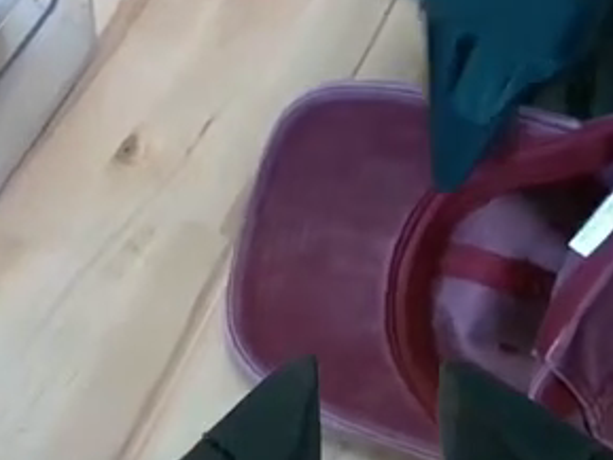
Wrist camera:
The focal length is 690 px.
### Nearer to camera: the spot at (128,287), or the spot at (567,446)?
the spot at (567,446)

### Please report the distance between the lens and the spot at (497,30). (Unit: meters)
approximately 0.19 meters

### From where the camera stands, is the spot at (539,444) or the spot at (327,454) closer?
the spot at (539,444)

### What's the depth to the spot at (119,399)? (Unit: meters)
approximately 0.30 meters

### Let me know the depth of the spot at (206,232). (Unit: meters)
approximately 0.34 meters

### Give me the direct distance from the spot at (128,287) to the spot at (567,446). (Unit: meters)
approximately 0.27 meters

